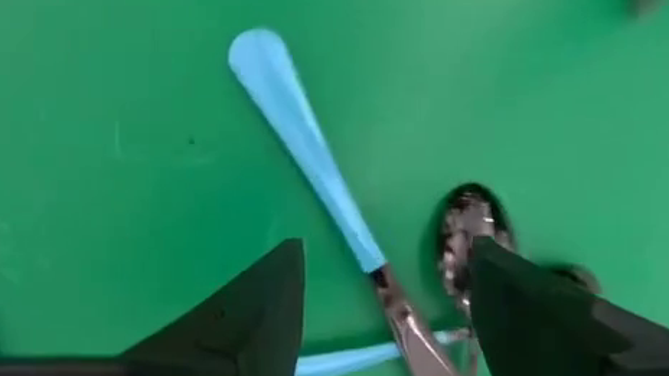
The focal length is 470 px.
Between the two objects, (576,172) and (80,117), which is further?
(576,172)

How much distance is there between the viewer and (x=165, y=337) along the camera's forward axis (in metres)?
0.06

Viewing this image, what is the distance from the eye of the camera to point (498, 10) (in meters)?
0.18

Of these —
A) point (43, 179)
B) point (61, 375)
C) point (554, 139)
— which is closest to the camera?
point (61, 375)

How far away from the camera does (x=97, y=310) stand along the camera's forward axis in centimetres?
15.8

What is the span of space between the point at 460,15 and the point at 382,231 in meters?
0.09

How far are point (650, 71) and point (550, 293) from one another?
0.552ft

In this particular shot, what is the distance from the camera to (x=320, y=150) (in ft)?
0.55

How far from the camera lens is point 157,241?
16.1cm

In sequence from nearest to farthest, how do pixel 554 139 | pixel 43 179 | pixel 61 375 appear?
pixel 61 375
pixel 43 179
pixel 554 139

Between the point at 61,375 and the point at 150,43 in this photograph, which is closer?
the point at 61,375

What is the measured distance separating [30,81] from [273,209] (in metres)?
0.09

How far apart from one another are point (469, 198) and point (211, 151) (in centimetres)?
9.8

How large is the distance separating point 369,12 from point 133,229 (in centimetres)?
11.7

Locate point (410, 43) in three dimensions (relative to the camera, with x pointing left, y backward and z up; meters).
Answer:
(-0.029, -0.178, 0.056)

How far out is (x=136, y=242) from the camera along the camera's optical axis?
160mm

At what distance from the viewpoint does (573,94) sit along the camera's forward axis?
189 millimetres

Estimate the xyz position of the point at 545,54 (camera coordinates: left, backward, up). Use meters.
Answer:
(-0.086, -0.188, 0.055)

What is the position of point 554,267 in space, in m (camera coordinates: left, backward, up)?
(-0.088, -0.186, -0.032)

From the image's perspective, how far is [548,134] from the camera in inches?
7.36

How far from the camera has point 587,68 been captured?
0.625ft
